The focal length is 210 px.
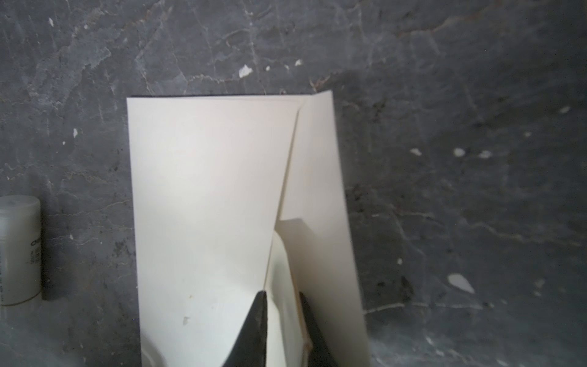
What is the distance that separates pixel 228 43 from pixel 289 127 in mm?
49

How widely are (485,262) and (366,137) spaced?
61 mm

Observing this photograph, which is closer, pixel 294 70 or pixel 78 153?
pixel 294 70

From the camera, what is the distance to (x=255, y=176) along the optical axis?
0.328ft

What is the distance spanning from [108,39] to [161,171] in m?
0.08

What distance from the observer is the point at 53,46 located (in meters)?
0.14

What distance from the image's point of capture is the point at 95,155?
141 millimetres

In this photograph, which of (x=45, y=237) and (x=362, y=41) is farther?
(x=45, y=237)

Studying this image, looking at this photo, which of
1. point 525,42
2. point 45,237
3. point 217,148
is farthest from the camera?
point 45,237

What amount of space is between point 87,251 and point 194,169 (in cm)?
12.4

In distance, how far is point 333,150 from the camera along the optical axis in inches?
3.46

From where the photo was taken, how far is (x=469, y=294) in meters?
0.08

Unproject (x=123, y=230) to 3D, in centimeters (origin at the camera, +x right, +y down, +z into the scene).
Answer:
(-10.7, 3.0, 14.1)

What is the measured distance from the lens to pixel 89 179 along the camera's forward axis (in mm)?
146

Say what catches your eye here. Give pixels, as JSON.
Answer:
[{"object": "small white glue-stick tube", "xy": [19, 251]}]

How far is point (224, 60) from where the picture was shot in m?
0.10

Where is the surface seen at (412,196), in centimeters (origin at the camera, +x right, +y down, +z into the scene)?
(5.2, 0.5, 8.1)

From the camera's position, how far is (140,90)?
0.12 meters
